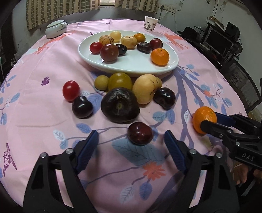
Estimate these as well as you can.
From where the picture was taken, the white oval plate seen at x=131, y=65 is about 8.1 inches away.
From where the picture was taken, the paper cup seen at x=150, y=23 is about 14.9 inches away.
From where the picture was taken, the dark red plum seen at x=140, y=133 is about 4.3 inches away.
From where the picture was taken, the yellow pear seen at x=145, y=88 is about 5.1 inches away.
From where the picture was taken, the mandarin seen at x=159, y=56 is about 7.9 inches away.
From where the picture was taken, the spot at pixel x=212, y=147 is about 4.8 inches away.
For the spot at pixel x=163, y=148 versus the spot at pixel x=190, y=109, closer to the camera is the spot at pixel x=163, y=148.
